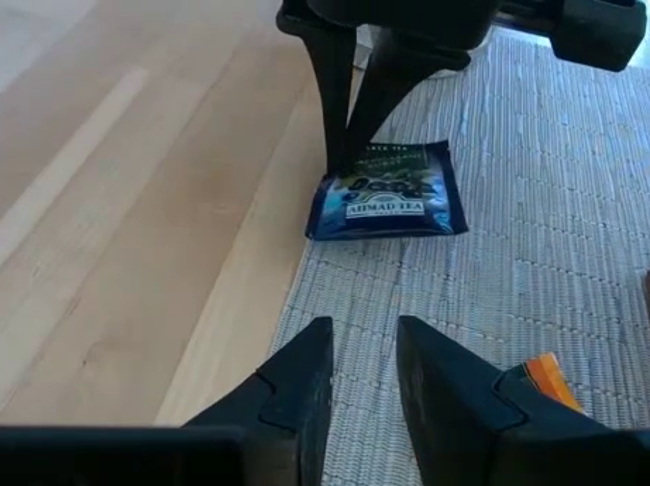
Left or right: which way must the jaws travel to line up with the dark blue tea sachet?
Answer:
Right.
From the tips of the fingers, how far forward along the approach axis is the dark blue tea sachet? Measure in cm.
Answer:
11.2 cm.
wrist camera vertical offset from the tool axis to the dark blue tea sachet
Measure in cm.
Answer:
0.9 cm up.
